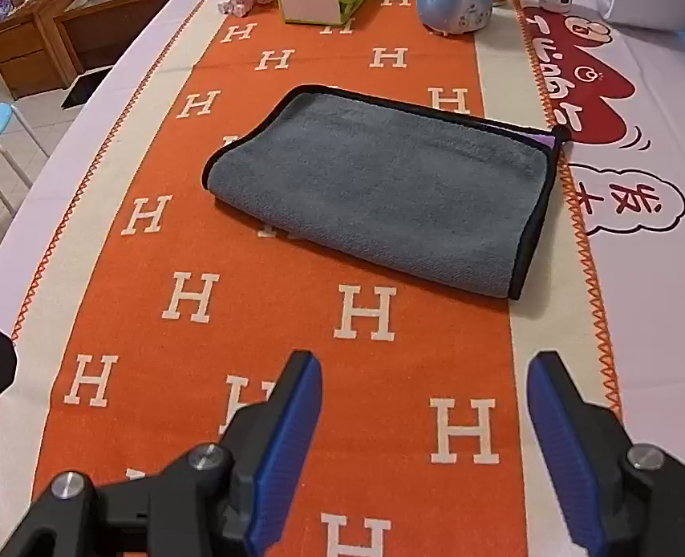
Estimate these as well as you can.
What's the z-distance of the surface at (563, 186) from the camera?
approximately 0.414 m
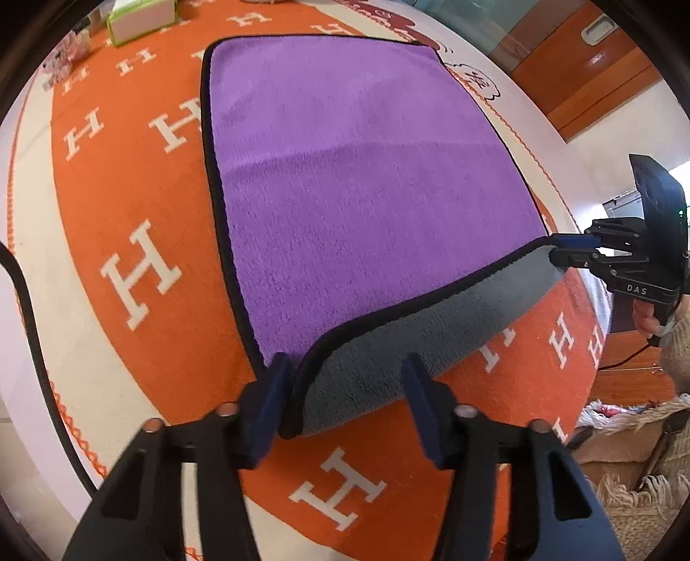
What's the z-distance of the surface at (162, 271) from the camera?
approximately 0.124 m
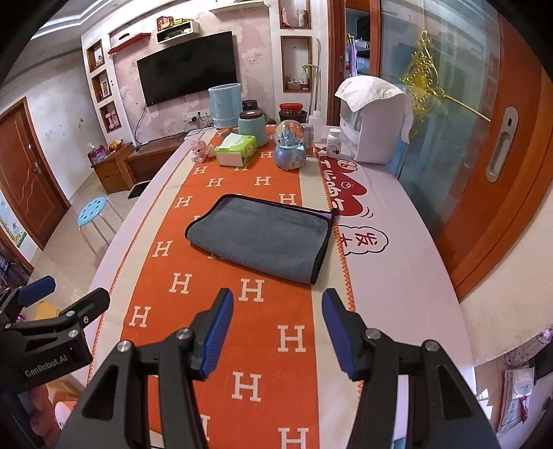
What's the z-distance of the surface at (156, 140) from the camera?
approximately 2.111 m
